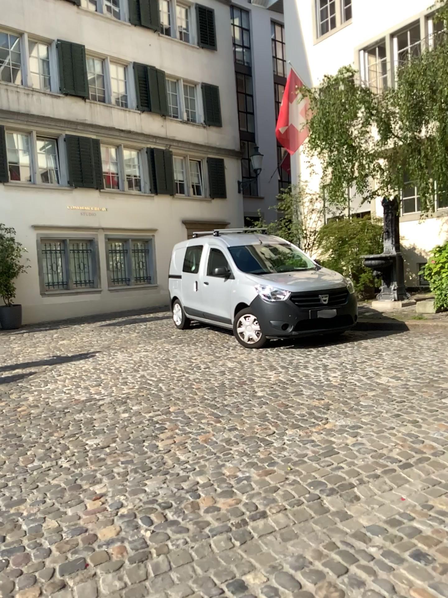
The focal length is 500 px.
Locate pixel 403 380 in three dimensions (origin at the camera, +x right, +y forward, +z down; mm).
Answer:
(1667, 4629, 778)

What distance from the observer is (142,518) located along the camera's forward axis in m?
2.66

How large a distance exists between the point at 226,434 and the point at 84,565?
1605 mm

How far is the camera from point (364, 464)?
10.0 ft

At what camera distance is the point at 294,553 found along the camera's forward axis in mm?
2270

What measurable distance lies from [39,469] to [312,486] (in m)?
1.85

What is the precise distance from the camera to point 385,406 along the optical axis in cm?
400

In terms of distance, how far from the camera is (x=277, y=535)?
2.42 meters

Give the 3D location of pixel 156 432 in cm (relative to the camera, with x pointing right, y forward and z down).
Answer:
(-54, 393, 107)

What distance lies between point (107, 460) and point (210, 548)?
1321 millimetres

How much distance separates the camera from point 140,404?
4727mm

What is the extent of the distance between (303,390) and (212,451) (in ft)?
4.81

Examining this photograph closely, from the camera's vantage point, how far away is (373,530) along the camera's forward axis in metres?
2.39

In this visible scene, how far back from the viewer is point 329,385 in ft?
15.5

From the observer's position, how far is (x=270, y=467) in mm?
3129

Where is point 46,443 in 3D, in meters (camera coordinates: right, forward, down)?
(-1.38, 3.84, 1.13)
